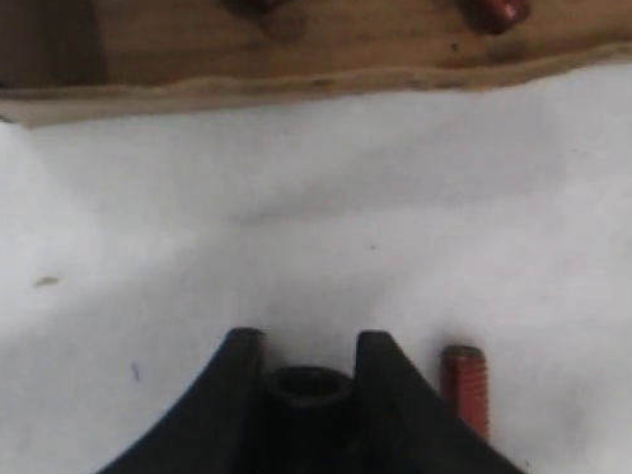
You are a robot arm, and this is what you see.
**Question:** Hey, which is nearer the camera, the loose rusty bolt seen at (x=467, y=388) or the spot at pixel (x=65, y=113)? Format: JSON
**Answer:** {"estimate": "spot at pixel (x=65, y=113)"}

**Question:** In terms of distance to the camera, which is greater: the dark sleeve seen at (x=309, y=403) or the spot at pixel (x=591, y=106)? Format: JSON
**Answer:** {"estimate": "spot at pixel (x=591, y=106)"}

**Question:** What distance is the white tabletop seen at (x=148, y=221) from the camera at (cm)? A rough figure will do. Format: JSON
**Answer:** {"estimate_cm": 12}

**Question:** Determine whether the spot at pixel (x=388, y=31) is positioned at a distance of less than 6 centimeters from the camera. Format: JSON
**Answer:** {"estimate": false}

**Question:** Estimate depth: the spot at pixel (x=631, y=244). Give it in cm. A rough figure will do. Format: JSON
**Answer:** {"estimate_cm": 14}

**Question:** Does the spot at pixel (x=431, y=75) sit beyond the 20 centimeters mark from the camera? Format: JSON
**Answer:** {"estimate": false}

